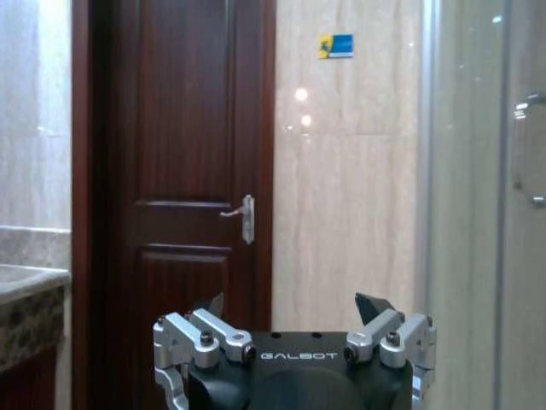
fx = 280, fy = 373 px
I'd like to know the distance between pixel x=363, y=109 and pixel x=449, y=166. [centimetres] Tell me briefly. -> The 3D distance between pixel x=363, y=109 and pixel x=449, y=166 comes to 33.0 centimetres.
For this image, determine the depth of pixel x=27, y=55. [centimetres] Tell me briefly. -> Looking through the camera, pixel x=27, y=55 is about 117.7 centimetres away.
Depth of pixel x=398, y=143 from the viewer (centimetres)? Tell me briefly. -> Pixel x=398, y=143 is at a depth of 102.2 centimetres.
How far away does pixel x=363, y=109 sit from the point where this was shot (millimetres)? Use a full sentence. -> Seen from the camera, pixel x=363, y=109 lies at a depth of 1034 millimetres.
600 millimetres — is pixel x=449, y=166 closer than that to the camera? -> no
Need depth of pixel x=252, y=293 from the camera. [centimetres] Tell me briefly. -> Pixel x=252, y=293 lies at roughly 117.2 centimetres from the camera.
